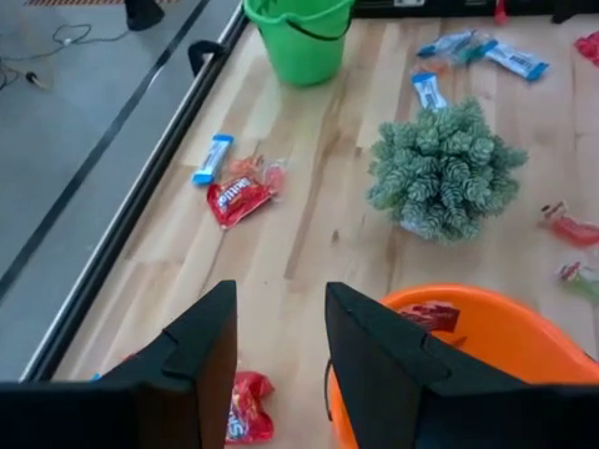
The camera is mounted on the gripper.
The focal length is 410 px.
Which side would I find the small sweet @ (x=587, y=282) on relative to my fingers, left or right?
right
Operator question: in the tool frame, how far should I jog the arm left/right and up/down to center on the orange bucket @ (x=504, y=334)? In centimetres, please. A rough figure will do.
right 18 cm, down 12 cm
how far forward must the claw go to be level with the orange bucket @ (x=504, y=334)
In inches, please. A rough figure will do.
6 in
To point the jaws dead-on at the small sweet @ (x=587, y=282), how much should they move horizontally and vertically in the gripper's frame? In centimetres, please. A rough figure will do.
right 33 cm, down 13 cm
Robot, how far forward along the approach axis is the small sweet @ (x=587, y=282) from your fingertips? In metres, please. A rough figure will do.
0.27 m
